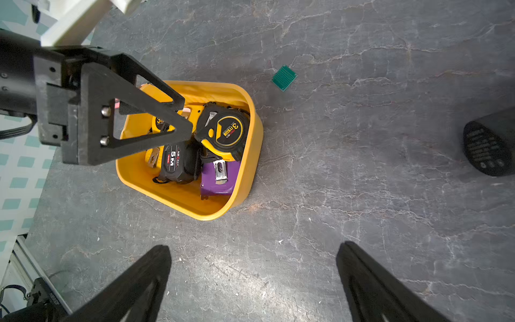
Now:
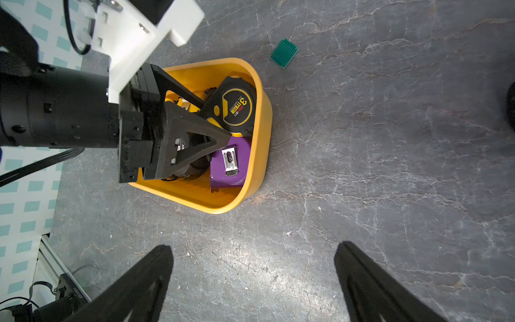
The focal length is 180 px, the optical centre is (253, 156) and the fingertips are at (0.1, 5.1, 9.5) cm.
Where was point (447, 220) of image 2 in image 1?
[417, 234]
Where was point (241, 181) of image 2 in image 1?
[229, 190]
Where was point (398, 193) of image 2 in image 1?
[378, 208]
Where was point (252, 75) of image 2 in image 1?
[247, 100]
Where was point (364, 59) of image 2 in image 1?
[353, 90]
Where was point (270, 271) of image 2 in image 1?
[261, 278]
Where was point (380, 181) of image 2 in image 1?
[363, 197]
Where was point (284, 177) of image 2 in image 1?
[279, 188]
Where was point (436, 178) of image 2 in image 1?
[409, 197]
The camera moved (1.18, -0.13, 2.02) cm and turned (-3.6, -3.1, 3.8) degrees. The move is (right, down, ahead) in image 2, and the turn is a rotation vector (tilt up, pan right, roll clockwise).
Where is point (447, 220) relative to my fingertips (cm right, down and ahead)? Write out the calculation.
Same point in image 1: (417, 234)
Lens distortion: small, but non-square pixels can throw off triangulation
Depth by eye ≈ 15.9 cm
Right of the camera ≈ 17.1 cm
Down from the camera ≈ 5.3 cm
Offset = (right, down, depth) − fingertips = (17.1, 5.3, 15.9) − (0.1, 5.1, 9.5) = (17.0, 0.2, 6.4) cm
Would the fingertips close on that exact spot? no
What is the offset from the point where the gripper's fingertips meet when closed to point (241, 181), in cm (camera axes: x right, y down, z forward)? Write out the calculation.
Same point in image 1: (229, 190)
Lens distortion: small
Without the rotation = (229, 190) rotated by (3.6, 3.1, -3.8) degrees = (241, 179)
Parallax in y = 179 − 181 = -2 px, too small to triangulate
Depth by eye ≈ 22.1 cm
Right of the camera ≈ -1.5 cm
Down from the camera ≈ 2.9 cm
Offset = (right, down, depth) − fingertips = (-1.5, 2.9, 22.1) − (0.1, 5.1, 9.5) = (-1.6, -2.2, 12.6) cm
Would the fingertips close on that exact spot? no
